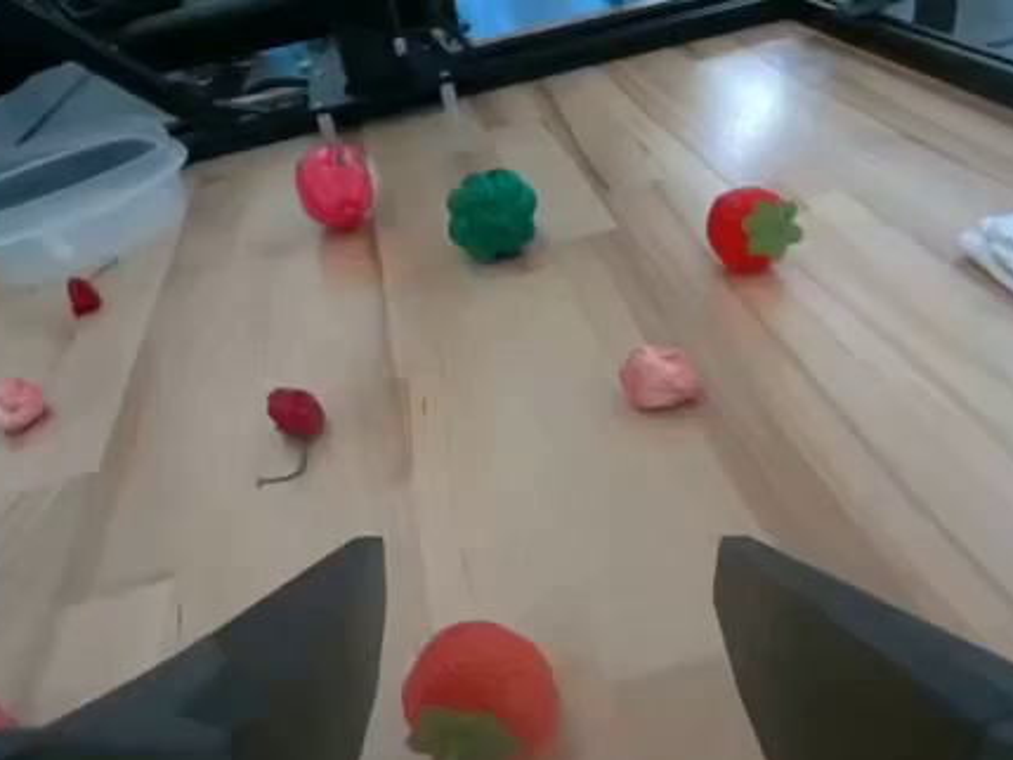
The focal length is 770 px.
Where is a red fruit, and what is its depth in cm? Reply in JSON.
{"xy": [336, 190], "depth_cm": 46.0}
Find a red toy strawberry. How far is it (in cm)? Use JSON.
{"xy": [749, 223], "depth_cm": 34.4}
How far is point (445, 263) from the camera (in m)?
0.430
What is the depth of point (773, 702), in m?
0.090
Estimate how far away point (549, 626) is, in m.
0.234
